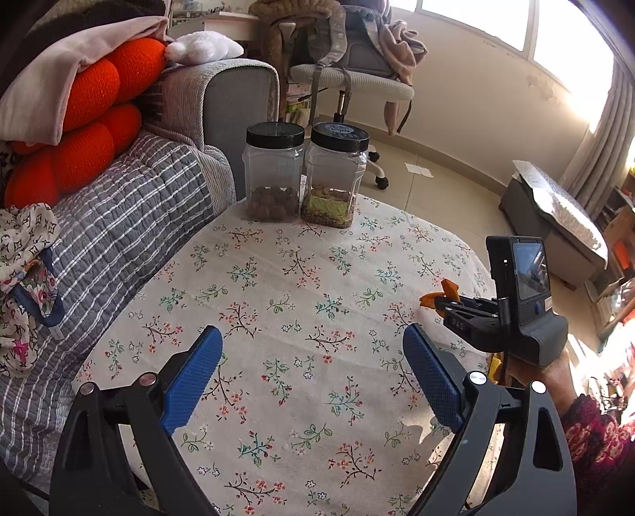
farther from camera (the surface at (415, 139) vs the surface at (187, 141)): The surface at (415, 139)
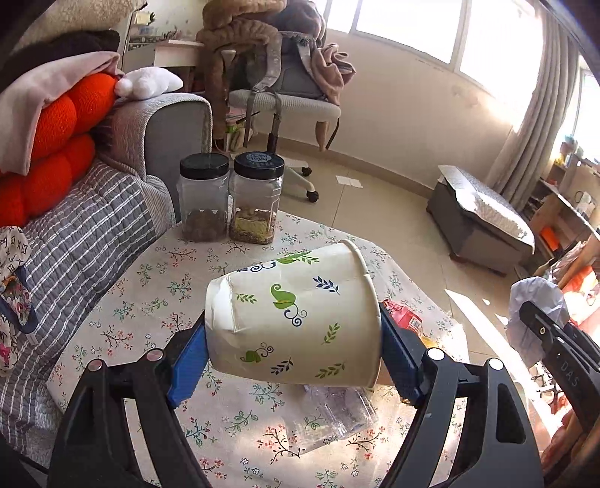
farther from camera (the surface at (206, 109) vs the surface at (455, 163)): The surface at (455, 163)
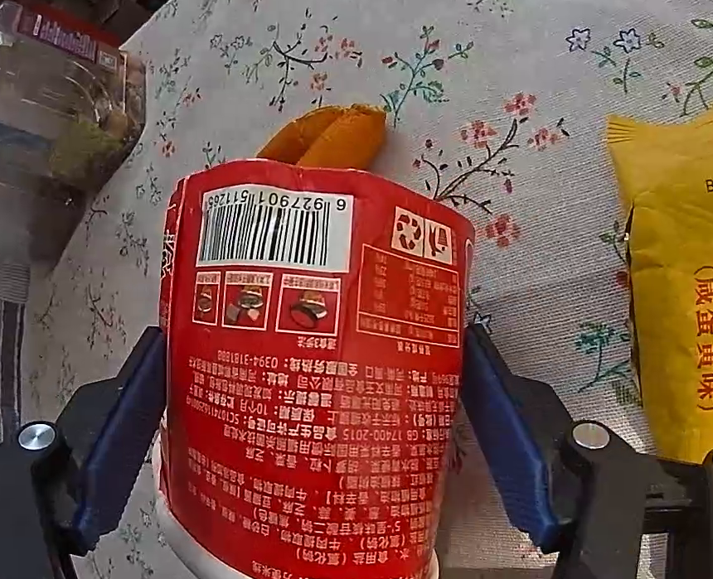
farther from camera (the surface at (583, 36) vs the surface at (382, 229)): The surface at (583, 36)
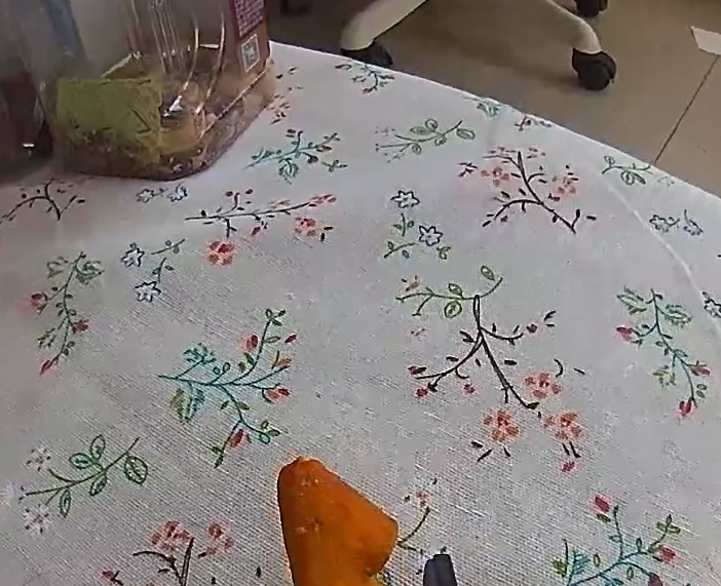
farther from camera (the surface at (291, 29) vs the surface at (268, 569)): The surface at (291, 29)
